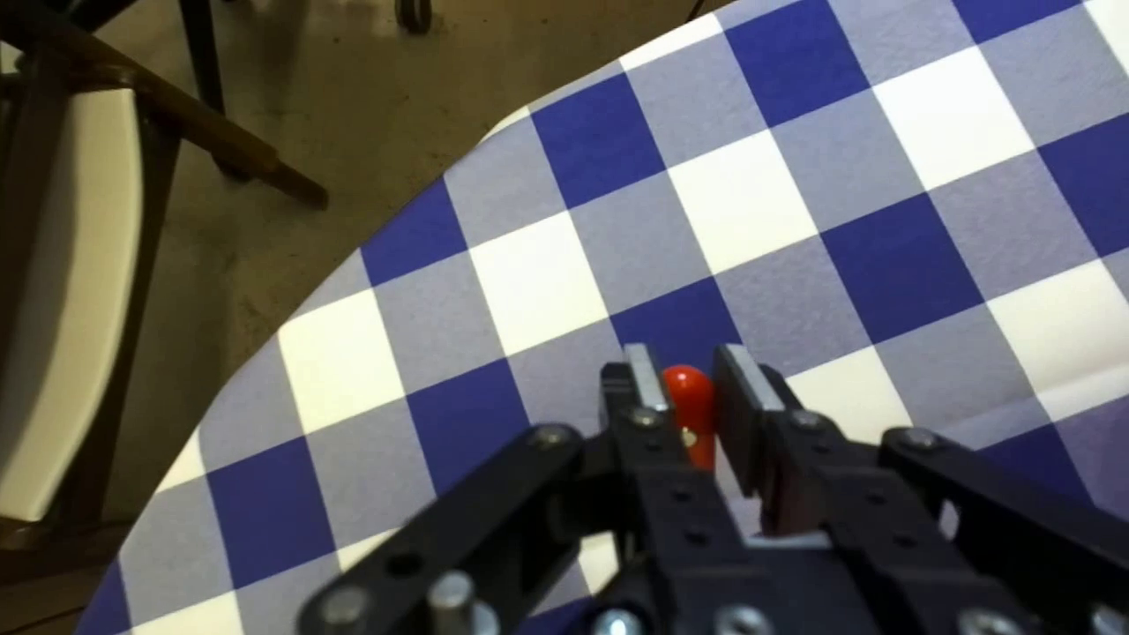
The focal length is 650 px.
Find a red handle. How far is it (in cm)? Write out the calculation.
Pixel: (688, 387)
Opposite edges: (682, 365), (715, 466)
Span in pixels = sqrt((715 - 682)**2 + (466 - 365)**2) = 106 px
Real span ~ 2.6 cm
Depth = focal length * real span / span in pixels = 650 * 2.6 / 106 = 15.9 cm
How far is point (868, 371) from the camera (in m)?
0.222
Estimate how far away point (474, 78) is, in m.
1.050
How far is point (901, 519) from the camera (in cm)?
9.3
